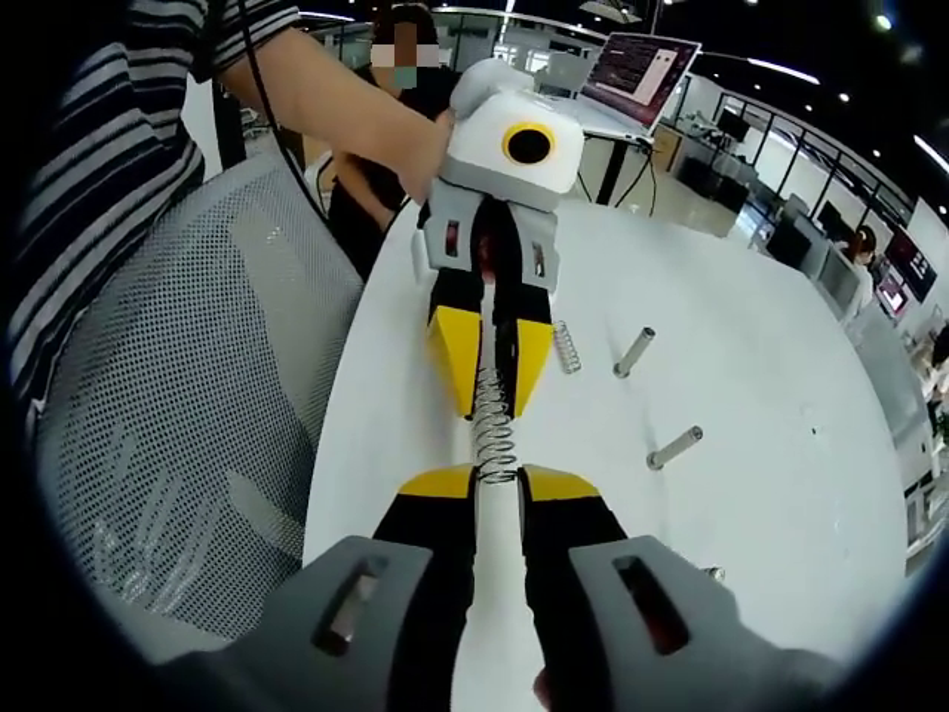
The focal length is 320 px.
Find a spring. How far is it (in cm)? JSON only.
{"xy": [498, 436], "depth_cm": 14.0}
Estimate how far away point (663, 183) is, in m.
3.355
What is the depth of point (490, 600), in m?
0.146
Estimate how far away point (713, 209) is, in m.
3.230
